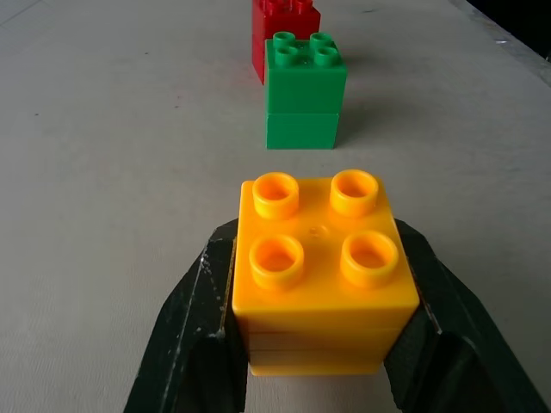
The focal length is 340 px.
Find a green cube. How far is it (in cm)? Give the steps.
Position in the image: (305, 69)
Endpoints: (266, 72), (346, 73)
Span in pixels = √((346 - 266)² + (73 - 72)²) = 80 px
Real span ≈ 3.2 cm
Depth = focal length · real span / span in pixels = 340 · 3.2 / 80 = 13.6 cm
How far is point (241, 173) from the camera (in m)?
0.140
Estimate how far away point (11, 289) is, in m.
0.101
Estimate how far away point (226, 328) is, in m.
0.058
